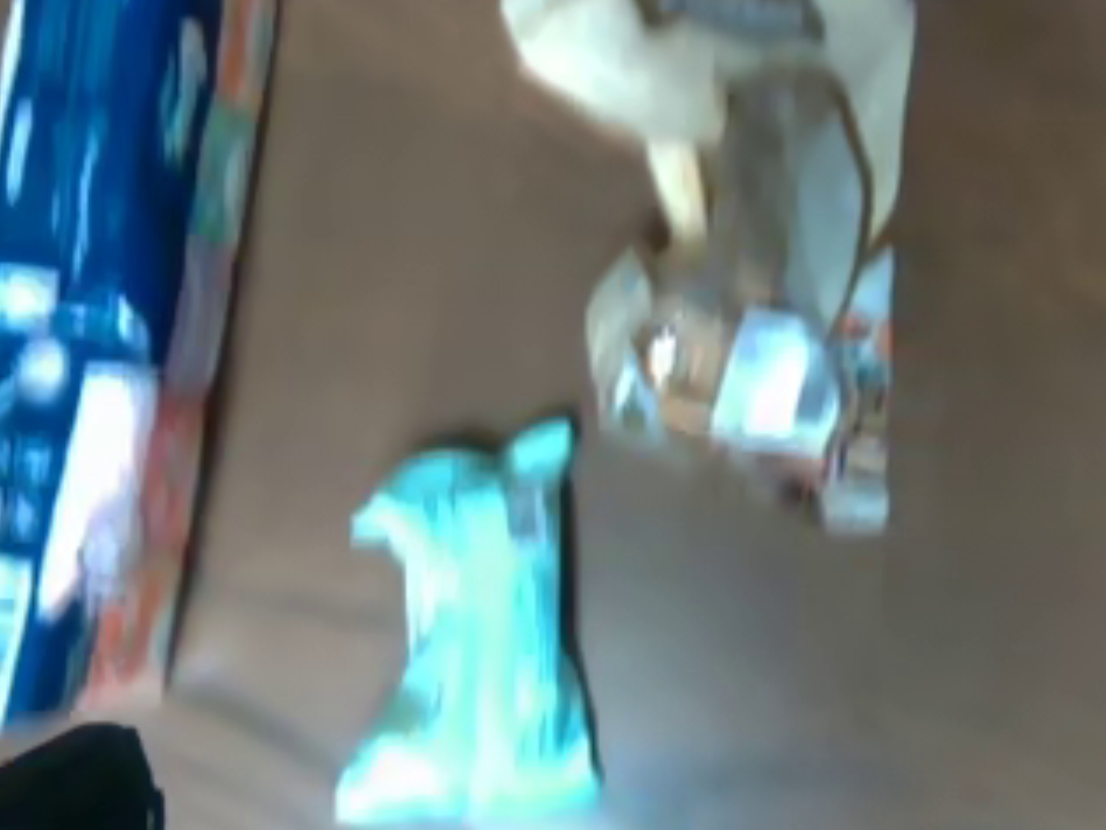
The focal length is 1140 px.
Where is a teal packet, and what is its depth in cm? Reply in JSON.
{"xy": [481, 744], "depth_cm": 37.0}
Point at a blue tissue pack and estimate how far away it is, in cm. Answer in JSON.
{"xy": [138, 43], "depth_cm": 35.6}
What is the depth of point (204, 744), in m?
0.405
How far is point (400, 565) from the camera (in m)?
0.410
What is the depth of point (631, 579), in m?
0.409
